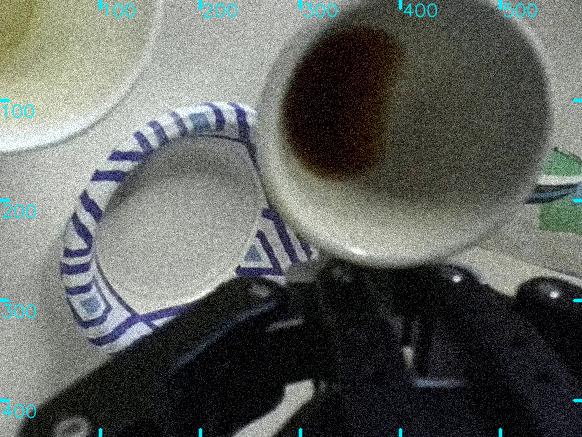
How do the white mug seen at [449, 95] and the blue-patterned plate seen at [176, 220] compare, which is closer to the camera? the white mug
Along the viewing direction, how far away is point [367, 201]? around 15.9 cm
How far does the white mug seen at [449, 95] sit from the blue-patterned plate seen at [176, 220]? around 20.9 cm
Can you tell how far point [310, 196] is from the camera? around 14.9 cm
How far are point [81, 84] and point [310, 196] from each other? around 8.5 cm
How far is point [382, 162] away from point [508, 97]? around 4.1 cm
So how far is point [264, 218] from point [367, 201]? around 20.2 cm
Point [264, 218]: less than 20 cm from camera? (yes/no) no
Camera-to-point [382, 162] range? around 16.6 cm
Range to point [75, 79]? around 18.1 cm
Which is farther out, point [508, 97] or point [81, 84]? point [81, 84]
